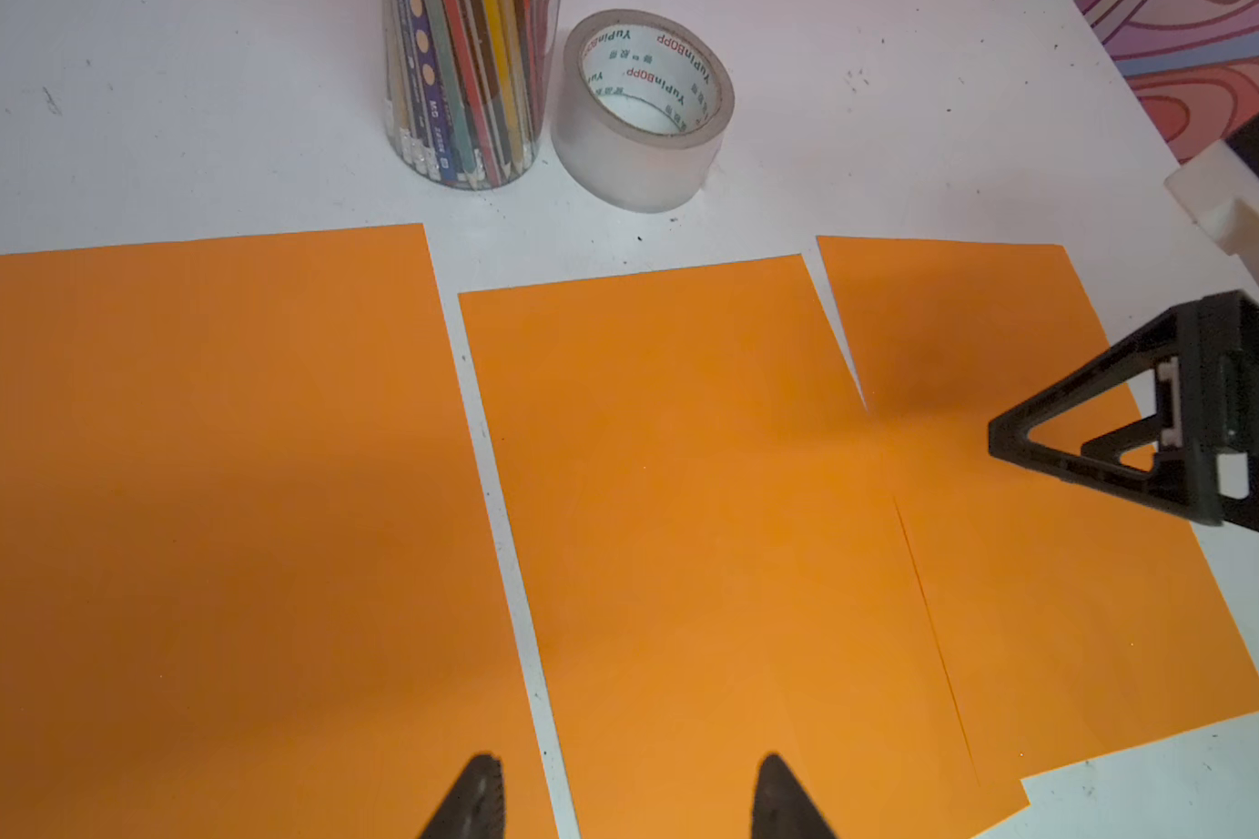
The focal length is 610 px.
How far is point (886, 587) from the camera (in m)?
0.309
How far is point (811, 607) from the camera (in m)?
0.295
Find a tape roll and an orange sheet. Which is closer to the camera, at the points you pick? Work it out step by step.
Tape roll: pixel (662, 63), depth ≈ 36.3 cm
Orange sheet: pixel (729, 617), depth ≈ 28.3 cm
Compare the depths: 28.3 < 36.3
Answer: orange sheet
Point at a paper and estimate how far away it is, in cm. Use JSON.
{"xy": [1093, 647], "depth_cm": 32.6}
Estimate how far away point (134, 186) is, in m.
0.285
